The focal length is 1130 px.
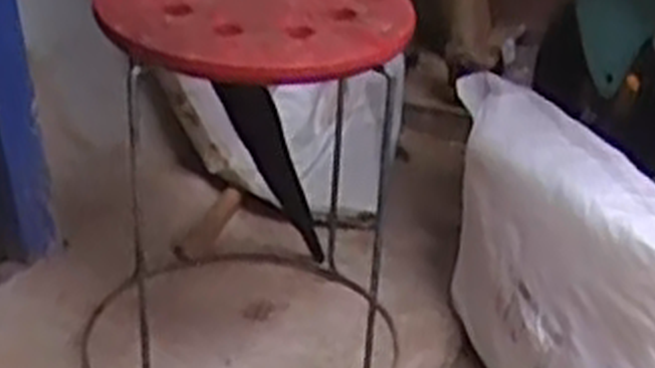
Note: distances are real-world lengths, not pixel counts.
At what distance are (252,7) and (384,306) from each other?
1.626 ft

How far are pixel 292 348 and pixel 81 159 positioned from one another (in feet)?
1.19

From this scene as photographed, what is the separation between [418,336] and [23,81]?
0.58 meters

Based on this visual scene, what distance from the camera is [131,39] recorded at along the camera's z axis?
1.09 meters

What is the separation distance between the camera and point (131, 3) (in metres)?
1.14

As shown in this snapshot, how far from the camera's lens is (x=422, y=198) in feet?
5.60

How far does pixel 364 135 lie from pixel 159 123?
1.179ft

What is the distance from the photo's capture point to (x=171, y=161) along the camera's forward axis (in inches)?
65.69

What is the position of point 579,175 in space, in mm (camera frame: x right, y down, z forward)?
(280, -9, 1232)

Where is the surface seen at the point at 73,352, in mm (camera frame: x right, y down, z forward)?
(-309, 206, 1397)

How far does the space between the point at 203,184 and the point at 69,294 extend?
0.30 m

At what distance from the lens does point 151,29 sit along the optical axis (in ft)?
3.57

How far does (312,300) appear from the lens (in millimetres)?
1514

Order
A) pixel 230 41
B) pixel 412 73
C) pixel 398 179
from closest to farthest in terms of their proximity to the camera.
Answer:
pixel 230 41 → pixel 398 179 → pixel 412 73

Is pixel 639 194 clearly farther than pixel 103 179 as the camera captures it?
No

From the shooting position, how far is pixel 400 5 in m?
1.18

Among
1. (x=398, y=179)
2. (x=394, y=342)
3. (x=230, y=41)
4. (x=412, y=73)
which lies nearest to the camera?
(x=230, y=41)

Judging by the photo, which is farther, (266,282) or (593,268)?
(266,282)

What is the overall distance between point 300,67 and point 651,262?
391 millimetres

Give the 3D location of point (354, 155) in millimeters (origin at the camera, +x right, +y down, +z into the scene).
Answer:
(44, -45, 1805)

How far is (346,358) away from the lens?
1.42 metres

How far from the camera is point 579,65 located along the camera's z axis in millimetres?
1567

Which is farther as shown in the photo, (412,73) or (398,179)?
(412,73)
